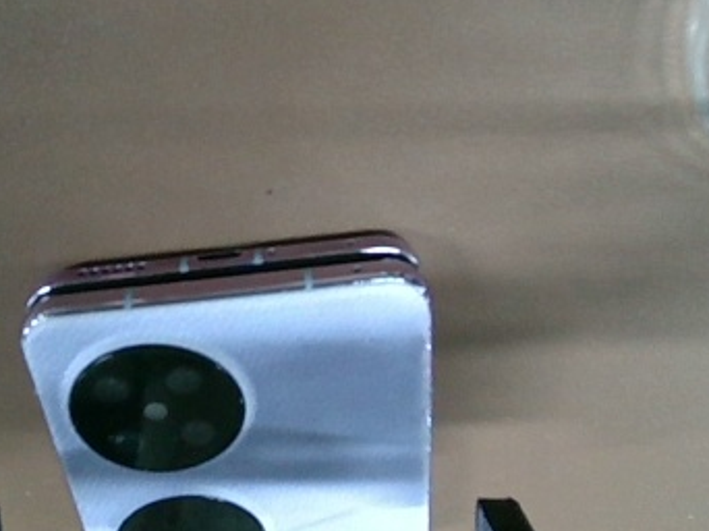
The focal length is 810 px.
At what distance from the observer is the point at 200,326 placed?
0.140 m

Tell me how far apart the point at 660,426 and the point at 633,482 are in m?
0.018

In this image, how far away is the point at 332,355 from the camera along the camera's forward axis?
0.146m

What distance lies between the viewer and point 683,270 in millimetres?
161

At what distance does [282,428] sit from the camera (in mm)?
155

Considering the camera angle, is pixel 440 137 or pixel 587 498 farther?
pixel 587 498

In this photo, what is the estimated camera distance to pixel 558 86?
135 mm

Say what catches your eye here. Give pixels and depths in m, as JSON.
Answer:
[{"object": "phone", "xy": [231, 436], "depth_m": 0.154}]

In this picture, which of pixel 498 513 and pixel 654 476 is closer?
pixel 498 513

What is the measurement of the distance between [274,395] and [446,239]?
0.141 ft

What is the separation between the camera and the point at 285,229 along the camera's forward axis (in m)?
0.146

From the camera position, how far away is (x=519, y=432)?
0.182m

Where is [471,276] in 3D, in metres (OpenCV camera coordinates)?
(0.022, 0.002, 0.156)

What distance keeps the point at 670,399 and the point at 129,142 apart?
0.127 meters

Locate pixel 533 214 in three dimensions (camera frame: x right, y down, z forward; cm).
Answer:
(3.3, -0.9, 14.9)

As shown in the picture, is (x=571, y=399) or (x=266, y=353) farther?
(x=571, y=399)

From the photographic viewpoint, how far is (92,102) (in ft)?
0.415

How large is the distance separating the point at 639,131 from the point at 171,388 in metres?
0.095
